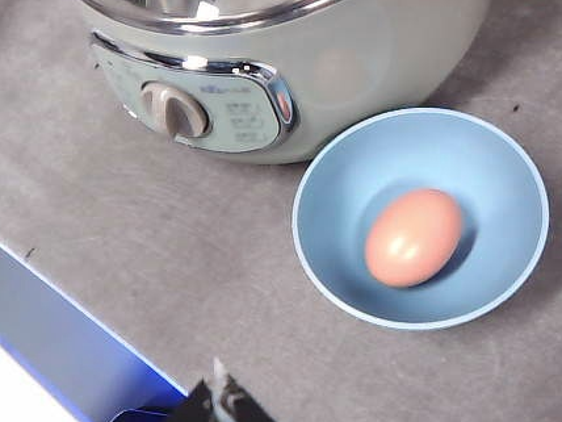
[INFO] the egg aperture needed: 5.7 cm
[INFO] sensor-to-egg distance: 31.1 cm
